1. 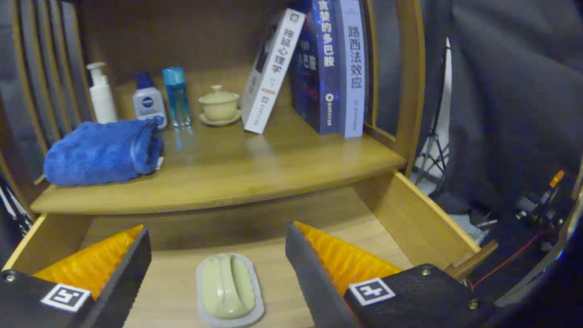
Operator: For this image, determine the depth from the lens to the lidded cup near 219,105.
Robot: 47.7 cm.
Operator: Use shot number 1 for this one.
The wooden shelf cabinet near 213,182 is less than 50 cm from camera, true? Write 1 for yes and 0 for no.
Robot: 1
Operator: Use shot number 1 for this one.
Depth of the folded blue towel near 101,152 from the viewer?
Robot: 28.4 cm.
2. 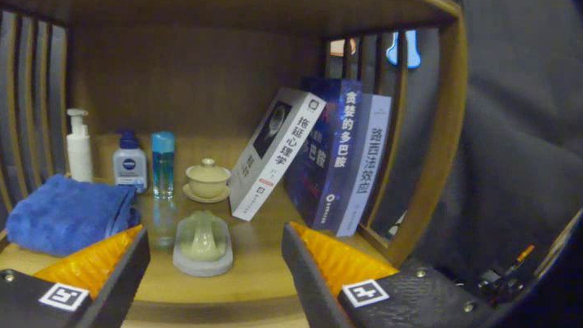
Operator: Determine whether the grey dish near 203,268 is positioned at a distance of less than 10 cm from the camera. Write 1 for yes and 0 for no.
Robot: 0
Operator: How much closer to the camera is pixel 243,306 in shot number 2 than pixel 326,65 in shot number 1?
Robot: 13.9 cm.
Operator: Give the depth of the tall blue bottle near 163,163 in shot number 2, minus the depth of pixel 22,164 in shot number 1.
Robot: 21.1 cm.
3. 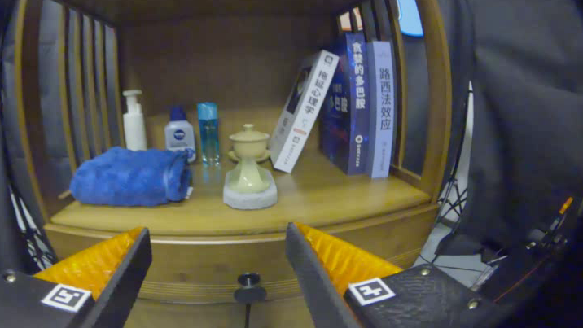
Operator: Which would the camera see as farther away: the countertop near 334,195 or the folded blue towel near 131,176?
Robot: The countertop.
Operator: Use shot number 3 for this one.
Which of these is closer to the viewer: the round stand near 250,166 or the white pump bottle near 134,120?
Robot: The round stand.
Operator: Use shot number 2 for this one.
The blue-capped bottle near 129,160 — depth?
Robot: 40.9 cm.
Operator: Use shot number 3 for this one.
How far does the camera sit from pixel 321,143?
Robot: 62.6 cm.
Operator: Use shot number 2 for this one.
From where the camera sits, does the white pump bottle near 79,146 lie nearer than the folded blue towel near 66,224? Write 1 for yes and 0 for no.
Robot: 0
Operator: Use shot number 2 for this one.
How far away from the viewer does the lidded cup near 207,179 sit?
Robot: 44.1 cm.
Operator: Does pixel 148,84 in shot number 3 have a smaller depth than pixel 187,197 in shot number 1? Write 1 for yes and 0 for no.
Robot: 0
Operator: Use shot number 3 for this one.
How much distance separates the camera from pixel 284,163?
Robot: 48.3 cm.
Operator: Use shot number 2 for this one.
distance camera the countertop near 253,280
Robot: 30.1 cm.
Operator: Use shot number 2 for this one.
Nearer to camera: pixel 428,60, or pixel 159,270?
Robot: Pixel 159,270.
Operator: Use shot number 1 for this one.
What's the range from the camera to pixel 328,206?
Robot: 45.9 cm.
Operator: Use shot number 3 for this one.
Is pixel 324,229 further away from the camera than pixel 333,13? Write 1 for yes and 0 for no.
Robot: 0
